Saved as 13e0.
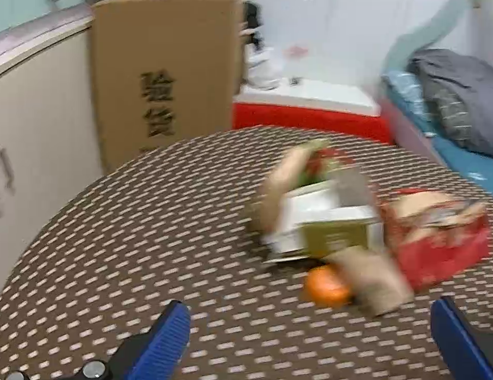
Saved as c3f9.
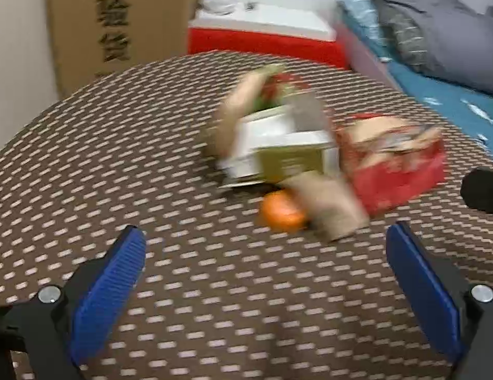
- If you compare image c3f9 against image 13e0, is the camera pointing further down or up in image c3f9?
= down
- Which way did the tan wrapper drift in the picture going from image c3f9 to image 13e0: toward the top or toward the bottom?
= toward the bottom
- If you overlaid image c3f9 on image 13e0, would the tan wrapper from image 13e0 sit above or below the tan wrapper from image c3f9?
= below
